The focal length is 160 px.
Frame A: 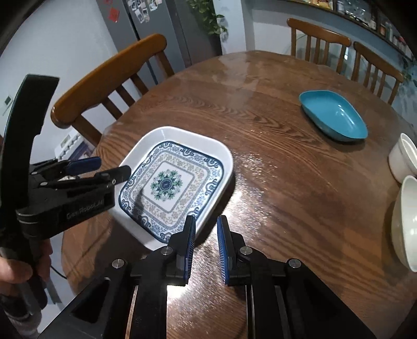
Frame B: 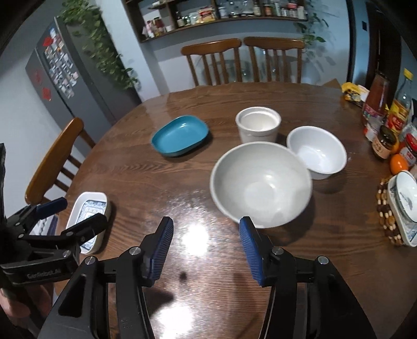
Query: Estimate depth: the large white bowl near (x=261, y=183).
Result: 262 mm
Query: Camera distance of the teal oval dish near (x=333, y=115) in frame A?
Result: 223 mm
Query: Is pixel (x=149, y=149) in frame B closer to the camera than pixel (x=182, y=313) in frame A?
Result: No
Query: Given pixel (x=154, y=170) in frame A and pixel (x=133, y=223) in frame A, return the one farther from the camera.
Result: Pixel (x=154, y=170) in frame A
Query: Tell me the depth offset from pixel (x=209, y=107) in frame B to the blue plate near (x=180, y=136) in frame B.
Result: -63 mm
